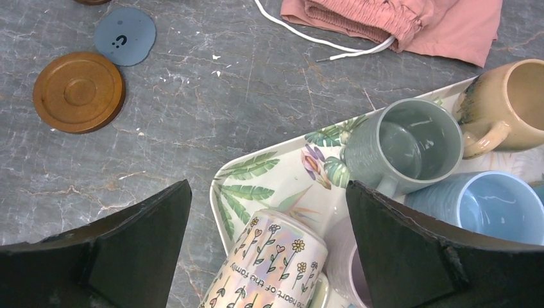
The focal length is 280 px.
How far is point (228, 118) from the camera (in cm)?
36.4
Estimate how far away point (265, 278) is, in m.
0.23
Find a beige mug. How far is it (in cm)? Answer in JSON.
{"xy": [499, 105], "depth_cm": 29.2}
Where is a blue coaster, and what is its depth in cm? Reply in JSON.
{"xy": [125, 33], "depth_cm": 38.0}
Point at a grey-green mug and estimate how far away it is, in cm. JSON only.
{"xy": [403, 152], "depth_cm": 35.2}
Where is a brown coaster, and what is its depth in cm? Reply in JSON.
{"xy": [80, 83], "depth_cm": 35.7}
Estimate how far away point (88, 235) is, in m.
0.08
